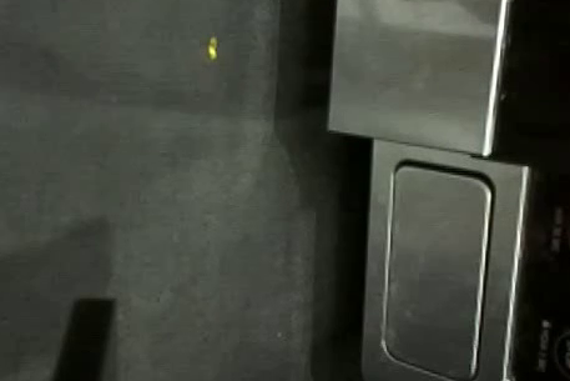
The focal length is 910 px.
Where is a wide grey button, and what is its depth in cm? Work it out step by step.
Location: (440, 200)
Edges: (427, 370), (444, 172)
Size in pixels = sqrt((444 - 427)^2 + (370 - 172)^2) = 199 px
Actual size ≈ 6.5 cm
Depth = focal length * actual size / size in pixels = 910 * 6.5 / 199 = 29.7 cm
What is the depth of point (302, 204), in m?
0.308
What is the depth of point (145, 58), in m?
0.253
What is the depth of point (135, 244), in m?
0.264
